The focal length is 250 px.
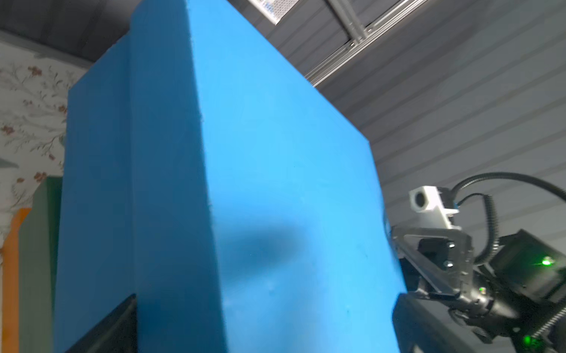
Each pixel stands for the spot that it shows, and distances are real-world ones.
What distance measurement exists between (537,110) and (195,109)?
0.780m

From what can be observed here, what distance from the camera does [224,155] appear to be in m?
0.099

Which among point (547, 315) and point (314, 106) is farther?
point (547, 315)

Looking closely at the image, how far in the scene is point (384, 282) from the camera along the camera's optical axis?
23.4cm

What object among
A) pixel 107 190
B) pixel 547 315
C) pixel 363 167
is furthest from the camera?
pixel 547 315

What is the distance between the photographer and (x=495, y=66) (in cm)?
62.3

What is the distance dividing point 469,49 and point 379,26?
24.0 cm

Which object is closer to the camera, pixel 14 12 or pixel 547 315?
pixel 547 315

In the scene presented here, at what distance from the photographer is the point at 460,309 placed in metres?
0.319

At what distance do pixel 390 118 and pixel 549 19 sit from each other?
1.202 feet

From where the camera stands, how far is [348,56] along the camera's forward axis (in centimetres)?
81.1

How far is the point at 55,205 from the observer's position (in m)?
0.184

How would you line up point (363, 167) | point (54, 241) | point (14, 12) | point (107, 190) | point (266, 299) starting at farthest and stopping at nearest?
1. point (14, 12)
2. point (363, 167)
3. point (54, 241)
4. point (107, 190)
5. point (266, 299)

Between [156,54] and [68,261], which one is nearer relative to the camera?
[156,54]

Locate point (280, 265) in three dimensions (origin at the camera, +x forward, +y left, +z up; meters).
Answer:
(0.114, 0.002, -0.037)

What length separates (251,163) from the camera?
112 mm

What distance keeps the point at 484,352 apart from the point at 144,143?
31.33 inches

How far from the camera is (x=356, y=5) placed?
672 millimetres

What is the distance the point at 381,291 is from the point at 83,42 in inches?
26.12

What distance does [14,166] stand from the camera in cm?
34.6

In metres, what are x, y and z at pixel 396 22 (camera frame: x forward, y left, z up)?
(0.739, -0.332, 0.426)

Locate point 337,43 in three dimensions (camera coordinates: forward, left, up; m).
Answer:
(0.782, -0.168, 0.391)

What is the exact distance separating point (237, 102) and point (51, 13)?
560 mm
